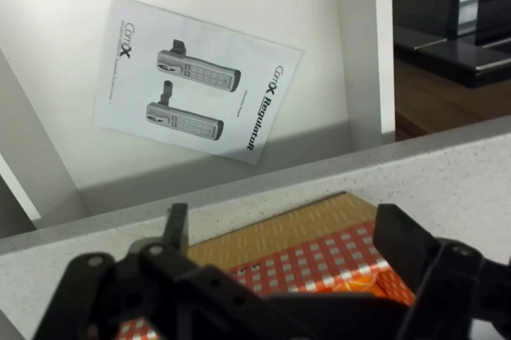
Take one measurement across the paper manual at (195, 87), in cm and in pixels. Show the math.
Physical size ≈ 20.7 cm
Edge pixels: (102, 59), (276, 112)
Size in the image = √((276 − 102)² + (112 − 59)²) = 182 px
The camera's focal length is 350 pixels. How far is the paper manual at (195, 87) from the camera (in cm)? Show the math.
Depth = focal length × physical size / size in the image = 350 × 20.7 / 182 = 39.8 cm
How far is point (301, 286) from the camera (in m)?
0.206
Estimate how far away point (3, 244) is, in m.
0.338
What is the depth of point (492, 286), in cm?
11.0
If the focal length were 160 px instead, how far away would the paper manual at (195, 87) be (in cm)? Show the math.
Depth = focal length × physical size / size in the image = 160 × 20.7 / 182 = 18.2 cm
